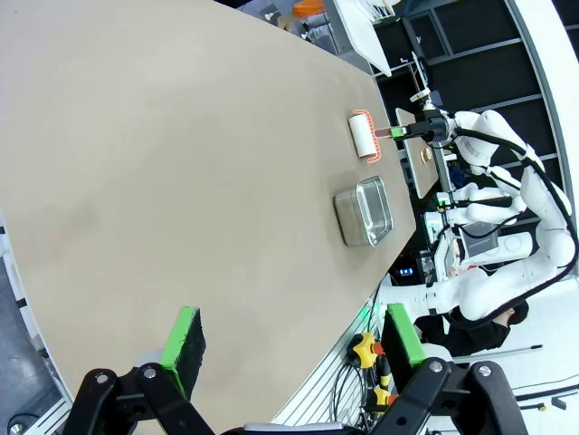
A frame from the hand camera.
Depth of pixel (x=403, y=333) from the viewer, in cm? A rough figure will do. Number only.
12
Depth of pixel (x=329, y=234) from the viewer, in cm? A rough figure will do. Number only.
58
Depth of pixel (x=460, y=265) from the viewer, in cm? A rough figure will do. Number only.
279
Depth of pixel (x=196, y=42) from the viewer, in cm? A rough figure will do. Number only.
39
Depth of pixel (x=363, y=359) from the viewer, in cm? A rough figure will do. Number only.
84
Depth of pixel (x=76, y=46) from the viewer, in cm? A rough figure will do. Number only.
24
